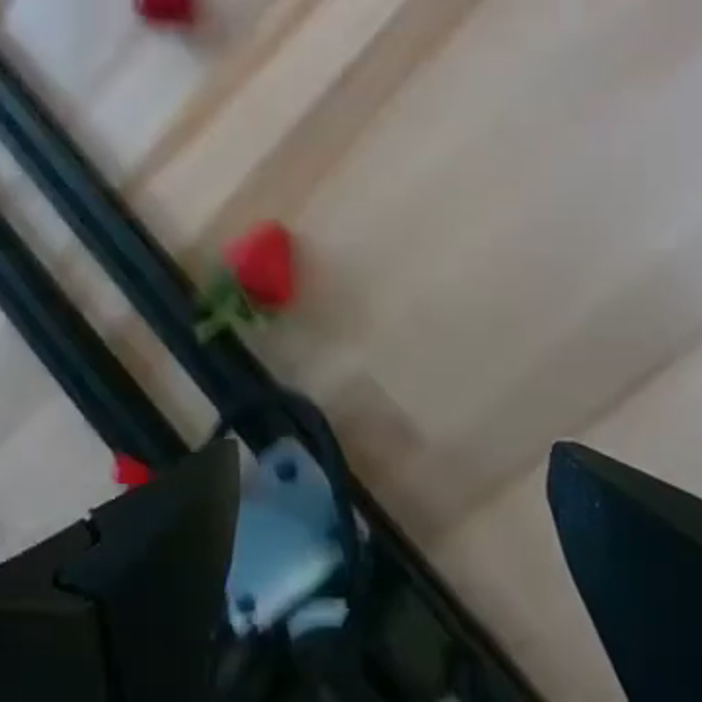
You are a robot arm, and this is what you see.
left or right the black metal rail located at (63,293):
left
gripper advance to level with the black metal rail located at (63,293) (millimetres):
193
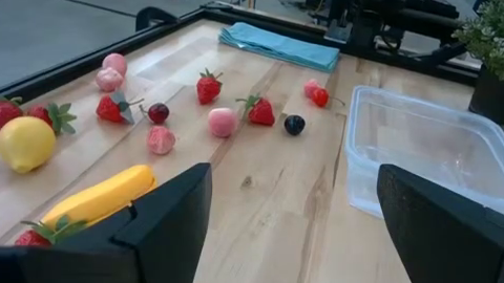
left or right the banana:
left
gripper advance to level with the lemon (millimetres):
180
